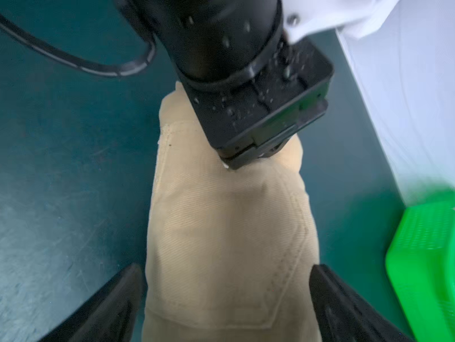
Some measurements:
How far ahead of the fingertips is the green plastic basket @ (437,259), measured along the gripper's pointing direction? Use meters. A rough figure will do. 0.15m
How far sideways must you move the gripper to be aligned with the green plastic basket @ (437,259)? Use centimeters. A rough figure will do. Right: 34cm
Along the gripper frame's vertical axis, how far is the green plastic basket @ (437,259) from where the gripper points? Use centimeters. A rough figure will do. Down: 16cm
